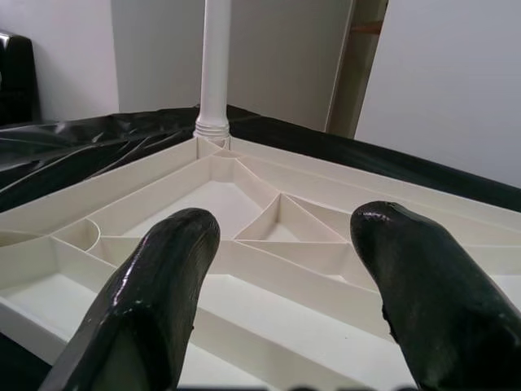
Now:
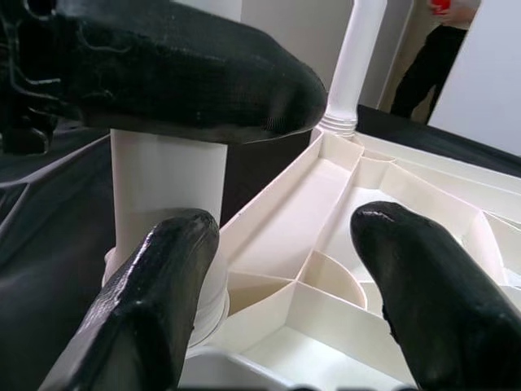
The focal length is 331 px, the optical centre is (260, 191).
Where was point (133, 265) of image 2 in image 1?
on the gripper
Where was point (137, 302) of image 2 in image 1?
on the gripper
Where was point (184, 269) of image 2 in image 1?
on the gripper
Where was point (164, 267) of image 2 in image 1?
on the gripper
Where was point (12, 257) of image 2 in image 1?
out of view
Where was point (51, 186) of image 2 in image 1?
out of view
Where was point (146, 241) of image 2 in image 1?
on the gripper
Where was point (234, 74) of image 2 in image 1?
moved
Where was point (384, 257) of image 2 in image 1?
on the gripper
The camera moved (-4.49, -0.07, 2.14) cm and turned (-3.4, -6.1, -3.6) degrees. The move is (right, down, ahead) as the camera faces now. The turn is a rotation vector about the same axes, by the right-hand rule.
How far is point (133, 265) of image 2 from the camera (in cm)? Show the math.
Same point in image 1: it moves with the camera, so can't triangulate
Estimated depth: about 6.5 cm
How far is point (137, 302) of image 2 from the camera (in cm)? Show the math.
Same point in image 1: it moves with the camera, so can't triangulate
Estimated depth: about 5.8 cm
